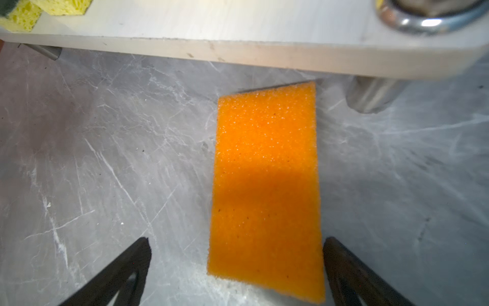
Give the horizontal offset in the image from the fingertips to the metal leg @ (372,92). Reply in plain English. 7.5 centimetres to the right.
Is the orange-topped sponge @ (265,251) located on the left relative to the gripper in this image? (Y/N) N
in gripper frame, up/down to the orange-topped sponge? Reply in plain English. Go 0.6 centimetres down.
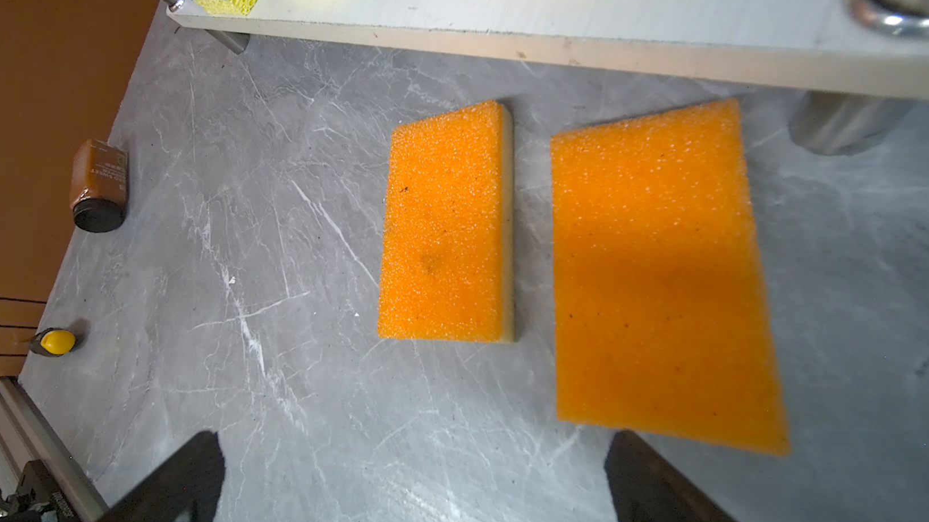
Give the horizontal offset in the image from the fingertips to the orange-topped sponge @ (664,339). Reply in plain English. 8.9 centimetres to the right.
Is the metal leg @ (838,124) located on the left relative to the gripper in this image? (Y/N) N
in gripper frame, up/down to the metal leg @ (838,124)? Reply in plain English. Go 6.1 centimetres up.
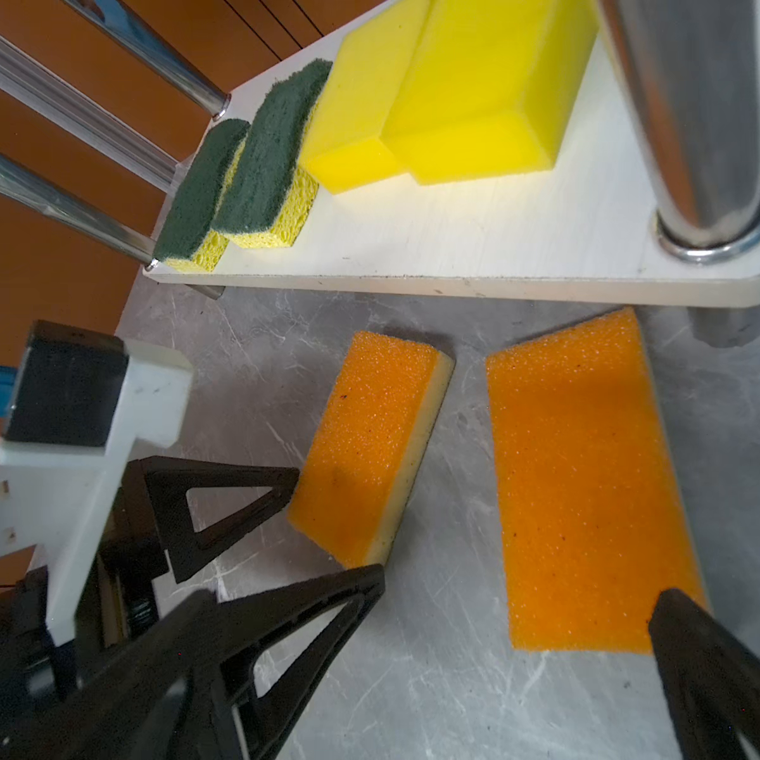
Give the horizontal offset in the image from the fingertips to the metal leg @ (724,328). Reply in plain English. 10.6 centimetres to the right.
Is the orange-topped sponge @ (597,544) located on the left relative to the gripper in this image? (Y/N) N
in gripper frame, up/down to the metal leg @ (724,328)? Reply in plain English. Go 2.9 centimetres up.
